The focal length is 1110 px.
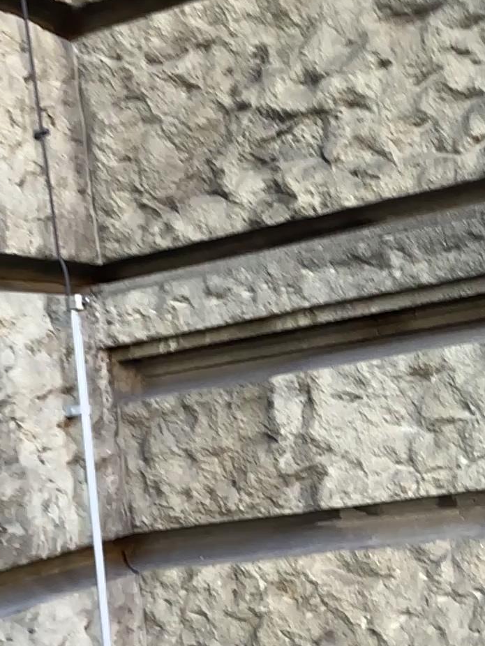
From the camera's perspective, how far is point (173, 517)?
205cm

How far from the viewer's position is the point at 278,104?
1969mm

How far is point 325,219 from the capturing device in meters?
1.93

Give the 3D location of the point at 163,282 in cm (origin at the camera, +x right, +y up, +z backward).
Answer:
(-14, 7, -205)

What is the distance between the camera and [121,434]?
82.3 inches

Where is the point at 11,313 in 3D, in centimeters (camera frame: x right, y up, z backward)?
(-38, 2, -187)

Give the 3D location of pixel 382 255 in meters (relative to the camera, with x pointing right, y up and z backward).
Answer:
(0.23, 0.11, -1.84)

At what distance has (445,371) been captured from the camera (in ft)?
5.91

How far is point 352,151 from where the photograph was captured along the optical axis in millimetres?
1901

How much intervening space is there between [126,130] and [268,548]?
819mm

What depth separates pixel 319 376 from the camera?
192cm

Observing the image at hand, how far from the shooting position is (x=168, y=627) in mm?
2026

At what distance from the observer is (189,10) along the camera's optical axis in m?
2.06
